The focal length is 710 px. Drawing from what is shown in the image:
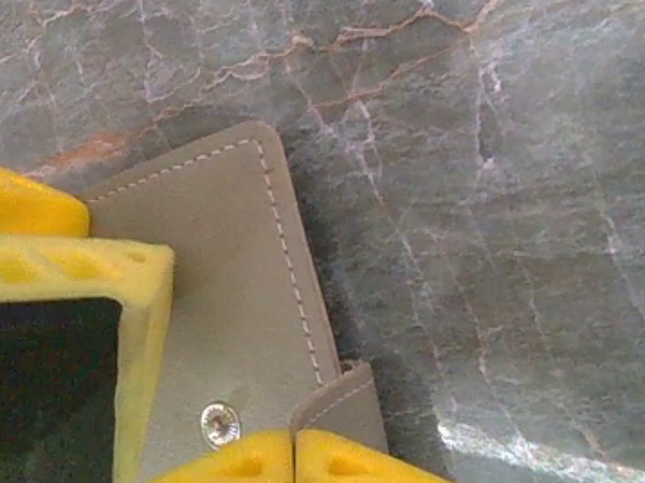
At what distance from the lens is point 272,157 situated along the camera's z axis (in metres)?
0.125

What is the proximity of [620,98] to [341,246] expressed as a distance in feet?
0.182

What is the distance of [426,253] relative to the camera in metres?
0.129

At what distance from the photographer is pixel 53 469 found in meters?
0.093

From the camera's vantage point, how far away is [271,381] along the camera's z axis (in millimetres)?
130

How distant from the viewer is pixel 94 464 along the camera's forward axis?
100 millimetres

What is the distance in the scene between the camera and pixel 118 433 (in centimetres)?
10.2

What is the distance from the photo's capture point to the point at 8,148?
0.172 metres

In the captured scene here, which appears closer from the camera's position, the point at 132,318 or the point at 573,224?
the point at 132,318

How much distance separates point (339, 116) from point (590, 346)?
0.060 m

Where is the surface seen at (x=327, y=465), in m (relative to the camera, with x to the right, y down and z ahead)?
(0.000, 0.026, 0.082)

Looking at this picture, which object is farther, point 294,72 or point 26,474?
point 294,72

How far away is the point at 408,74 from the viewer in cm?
12.5

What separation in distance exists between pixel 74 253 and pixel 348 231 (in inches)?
2.02

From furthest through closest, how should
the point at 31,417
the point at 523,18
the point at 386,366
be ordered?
the point at 386,366 > the point at 523,18 > the point at 31,417

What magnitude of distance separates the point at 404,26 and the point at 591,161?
0.040 meters

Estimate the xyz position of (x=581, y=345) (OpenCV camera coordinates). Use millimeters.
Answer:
(43, 17, 120)

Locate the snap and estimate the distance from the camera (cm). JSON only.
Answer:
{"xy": [220, 417], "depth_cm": 13.8}
